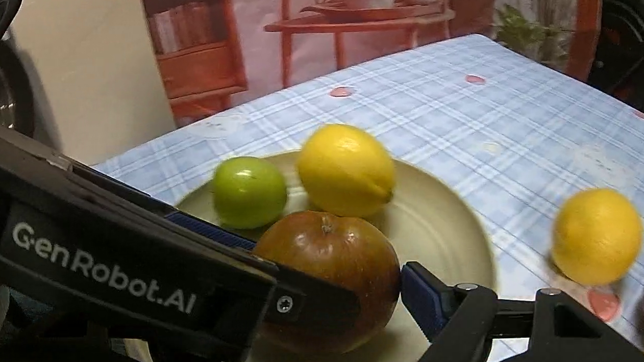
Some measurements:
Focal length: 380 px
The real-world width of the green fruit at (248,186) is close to 44 millimeters.
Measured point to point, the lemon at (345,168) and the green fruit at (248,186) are 57 millimeters apart.
